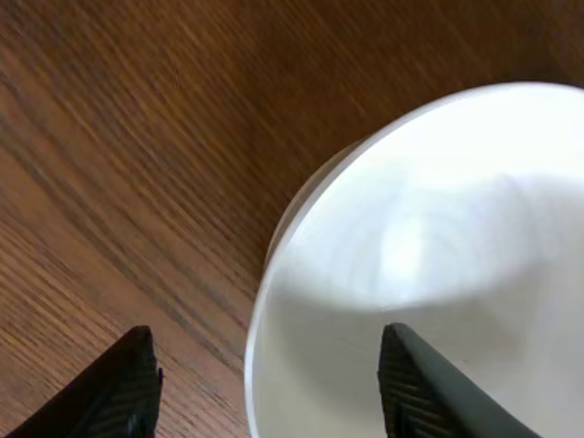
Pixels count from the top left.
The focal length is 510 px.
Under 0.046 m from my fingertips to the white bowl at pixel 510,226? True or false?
false
